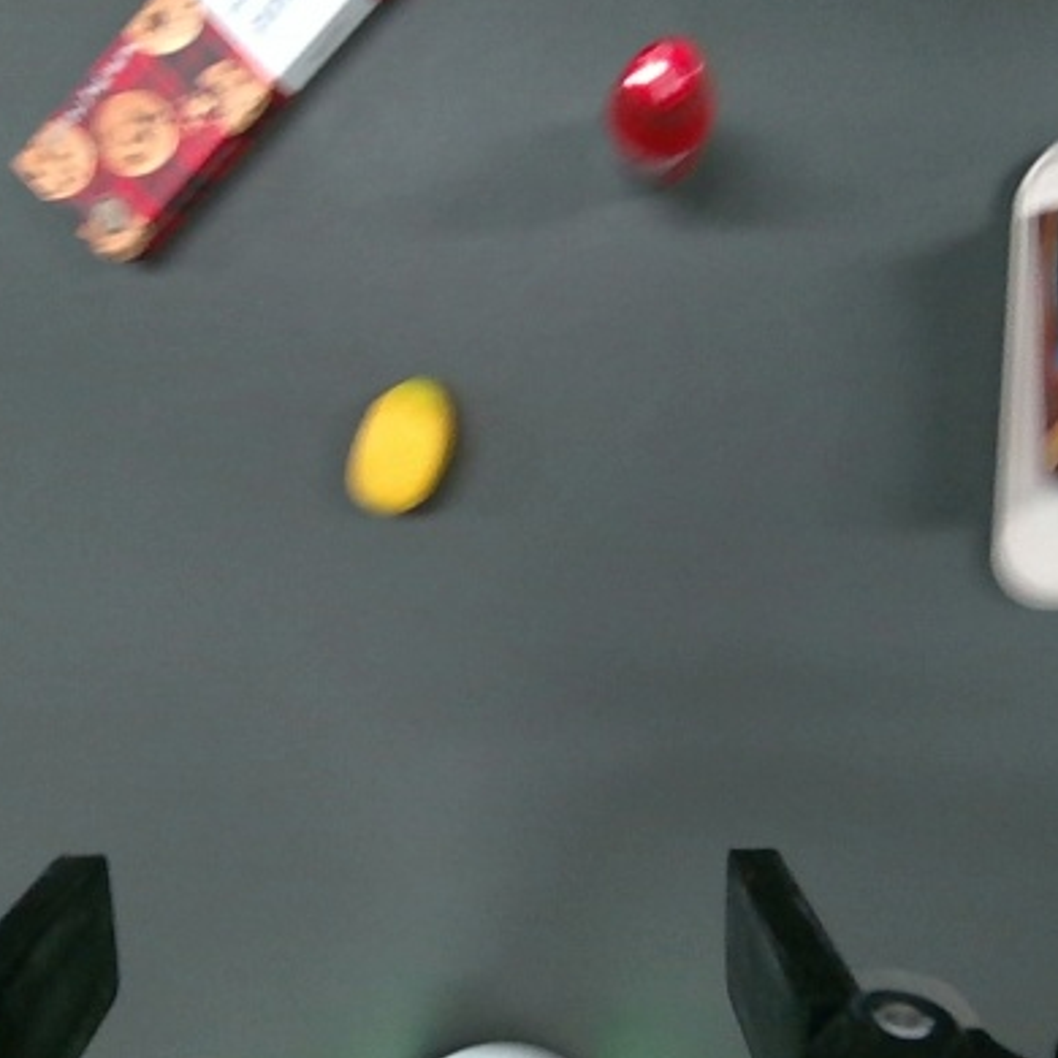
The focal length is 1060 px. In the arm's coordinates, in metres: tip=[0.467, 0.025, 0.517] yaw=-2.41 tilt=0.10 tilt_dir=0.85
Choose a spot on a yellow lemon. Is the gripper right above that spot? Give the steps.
Yellow lemon: pixel (405, 440)
Spot straight below the gripper: (539, 463)
Gap right in the image ≈ -0.074 m
Gap up in the image ≈ 0.018 m
Image right, in the arm's axes = (cos(yaw), sin(yaw)) = (cos(-2.41), sin(-2.41)) = (-0.744, -0.668)
Image up, in the arm's axes = (-sin(yaw), cos(yaw)) = (0.668, -0.744)
Move = gap right × image right + gap up × image up = -0.074 × (-0.744, -0.668) + 0.018 × (0.668, -0.744) = (0.067, 0.036) m
New position = tip + move = (0.467, 0.025) + (0.067, 0.036) = (0.534, 0.061) m
Distance to move = √(0.067² + 0.036²) = 0.076 m
Lined up (within 0.02 m)? 0.076 ≥ 0.02, so no
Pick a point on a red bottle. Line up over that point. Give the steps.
Red bottle: pixel (663, 101)
Spot straight below the gripper: (539, 463)
Gap right in the image ≈ 0.064 m
Gap up in the image ≈ 0.186 m
Image right, in the arm's axes = (cos(yaw), sin(yaw)) = (cos(-2.41), sin(-2.41)) = (-0.744, -0.668)
Image up, in the arm's axes = (-sin(yaw), cos(yaw)) = (0.668, -0.744)
Move = gap right × image right + gap up × image up = 0.064 × (-0.744, -0.668) + 0.186 × (0.668, -0.744) = (0.077, -0.181) m
New position = tip + move = (0.467, 0.025) + (0.077, -0.181) = (0.544, -0.156) m
Distance to move = √(0.077² + (-0.181)²) = 0.197 m
Lined up before the move (within 0.02 m)? 0.197 ≥ 0.02, so no
